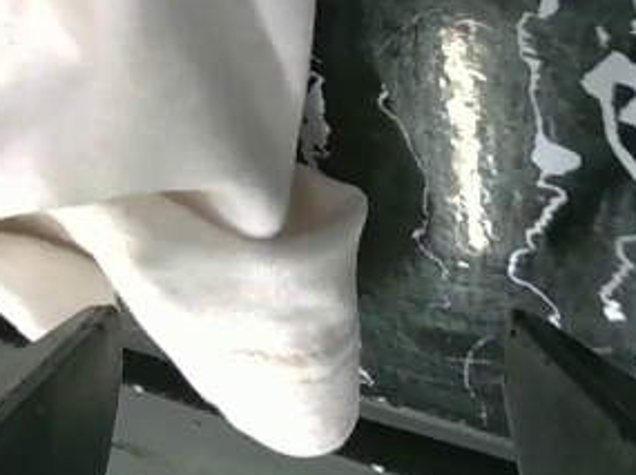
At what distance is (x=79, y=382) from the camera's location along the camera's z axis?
124 mm

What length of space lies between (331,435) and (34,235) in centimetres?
6.9

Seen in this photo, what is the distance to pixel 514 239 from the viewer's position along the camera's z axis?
148 mm

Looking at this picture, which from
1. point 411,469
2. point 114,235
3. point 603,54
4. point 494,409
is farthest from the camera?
point 411,469

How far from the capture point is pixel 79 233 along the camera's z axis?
0.143 m

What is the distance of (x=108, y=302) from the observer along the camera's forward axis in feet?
0.560

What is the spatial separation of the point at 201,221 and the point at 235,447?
0.177 meters

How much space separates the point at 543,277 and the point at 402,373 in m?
0.061

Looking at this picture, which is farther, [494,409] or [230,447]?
[230,447]

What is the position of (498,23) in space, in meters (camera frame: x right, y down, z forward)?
(0.024, -0.028, 0.113)

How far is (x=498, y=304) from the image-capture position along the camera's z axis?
166 millimetres

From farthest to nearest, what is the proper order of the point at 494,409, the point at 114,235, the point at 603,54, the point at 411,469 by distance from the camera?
the point at 411,469 > the point at 494,409 > the point at 114,235 > the point at 603,54

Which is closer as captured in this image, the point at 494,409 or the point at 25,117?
the point at 25,117

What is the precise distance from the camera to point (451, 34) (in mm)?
118

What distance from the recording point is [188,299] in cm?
14.5

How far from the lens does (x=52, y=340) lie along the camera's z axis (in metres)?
0.127

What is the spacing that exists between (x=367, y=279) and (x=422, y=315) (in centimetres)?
1.4

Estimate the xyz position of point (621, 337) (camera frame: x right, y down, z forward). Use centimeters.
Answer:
(5.5, 1.8, 15.8)

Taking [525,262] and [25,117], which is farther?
[525,262]

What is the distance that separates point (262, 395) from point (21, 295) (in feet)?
0.162

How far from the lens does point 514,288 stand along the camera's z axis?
6.28 inches

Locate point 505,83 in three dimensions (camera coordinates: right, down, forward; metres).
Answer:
(0.026, -0.021, 0.121)

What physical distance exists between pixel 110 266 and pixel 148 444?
20.4cm
